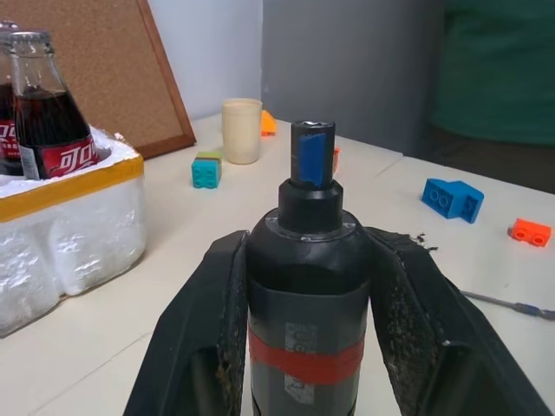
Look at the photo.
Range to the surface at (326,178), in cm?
7.8 centimeters

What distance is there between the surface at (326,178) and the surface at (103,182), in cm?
21.4 centimeters

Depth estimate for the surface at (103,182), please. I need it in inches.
9.6 inches

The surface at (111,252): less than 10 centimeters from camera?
no

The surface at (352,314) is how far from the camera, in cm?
8.3 centimeters

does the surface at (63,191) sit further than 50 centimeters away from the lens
no

